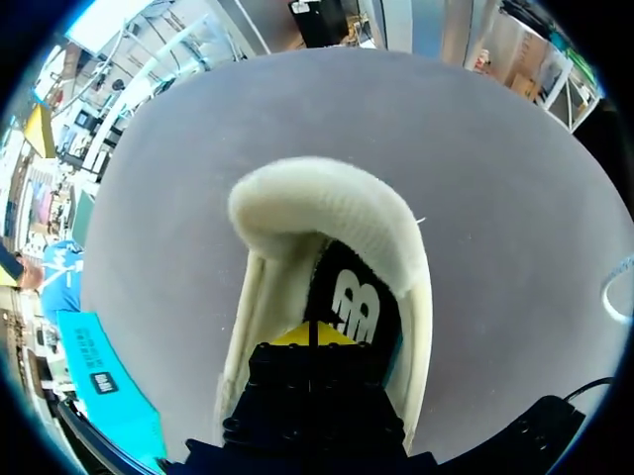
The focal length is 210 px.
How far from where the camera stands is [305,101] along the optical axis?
191 millimetres

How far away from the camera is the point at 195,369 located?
0.574 ft

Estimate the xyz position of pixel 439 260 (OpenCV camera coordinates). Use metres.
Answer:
(0.090, 0.013, 0.133)

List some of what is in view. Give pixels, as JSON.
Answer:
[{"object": "black insole", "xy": [354, 301]}, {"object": "padded heel collar", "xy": [327, 212]}]

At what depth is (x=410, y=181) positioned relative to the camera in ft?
0.485

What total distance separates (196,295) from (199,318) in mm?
24

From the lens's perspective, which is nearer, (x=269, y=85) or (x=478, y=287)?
(x=478, y=287)

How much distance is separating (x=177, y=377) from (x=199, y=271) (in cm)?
15.3

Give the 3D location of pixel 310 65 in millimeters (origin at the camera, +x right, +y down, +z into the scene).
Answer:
(-6, -234, 204)

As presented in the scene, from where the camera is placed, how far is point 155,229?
0.751 feet

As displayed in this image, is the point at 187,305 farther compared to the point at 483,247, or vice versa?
the point at 187,305

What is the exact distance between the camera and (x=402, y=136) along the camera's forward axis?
0.509 feet

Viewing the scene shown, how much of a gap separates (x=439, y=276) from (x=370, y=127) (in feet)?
0.457

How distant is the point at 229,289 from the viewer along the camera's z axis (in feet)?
0.577

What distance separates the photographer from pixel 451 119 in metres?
0.144

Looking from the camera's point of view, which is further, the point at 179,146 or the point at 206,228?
the point at 179,146

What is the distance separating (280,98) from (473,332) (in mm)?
300

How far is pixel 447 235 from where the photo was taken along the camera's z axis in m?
0.134
